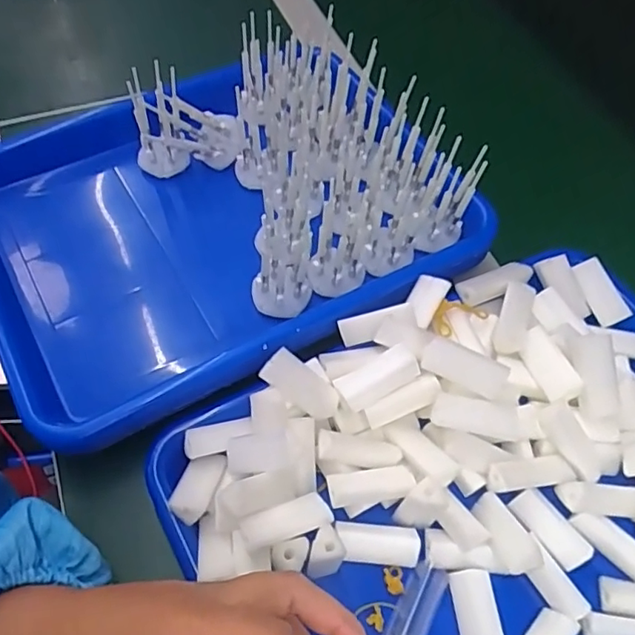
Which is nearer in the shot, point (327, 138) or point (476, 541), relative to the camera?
point (476, 541)

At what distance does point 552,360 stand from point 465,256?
3.55 inches

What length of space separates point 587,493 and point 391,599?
12.0cm

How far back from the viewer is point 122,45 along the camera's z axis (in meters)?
0.698

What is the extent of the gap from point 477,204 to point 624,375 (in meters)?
0.139

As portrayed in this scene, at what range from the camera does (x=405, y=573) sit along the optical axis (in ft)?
1.019

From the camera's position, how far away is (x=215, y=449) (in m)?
0.319

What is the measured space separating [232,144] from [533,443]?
0.966 feet

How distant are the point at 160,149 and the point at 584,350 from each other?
311mm

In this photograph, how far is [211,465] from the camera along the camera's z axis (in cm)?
31.6

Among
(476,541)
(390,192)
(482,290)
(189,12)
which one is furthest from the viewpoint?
(189,12)

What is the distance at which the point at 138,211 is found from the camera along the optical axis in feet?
1.366

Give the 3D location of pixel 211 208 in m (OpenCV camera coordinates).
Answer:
(-0.082, -0.082, 0.429)

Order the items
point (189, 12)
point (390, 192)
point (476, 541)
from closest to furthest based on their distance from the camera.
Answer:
point (476, 541), point (390, 192), point (189, 12)

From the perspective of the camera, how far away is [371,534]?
311 millimetres

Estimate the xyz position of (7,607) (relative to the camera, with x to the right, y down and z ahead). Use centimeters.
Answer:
(-12.5, 11.7, 21.0)

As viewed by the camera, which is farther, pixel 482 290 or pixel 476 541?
pixel 482 290

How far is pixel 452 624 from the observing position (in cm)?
29.8

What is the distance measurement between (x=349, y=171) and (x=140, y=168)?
16.2 centimetres

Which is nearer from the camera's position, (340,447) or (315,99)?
(340,447)

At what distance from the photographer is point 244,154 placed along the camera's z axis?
16.62 inches

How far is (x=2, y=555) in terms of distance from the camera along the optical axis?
0.216m

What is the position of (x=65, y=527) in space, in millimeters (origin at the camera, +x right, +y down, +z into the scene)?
(-119, 100, 251)
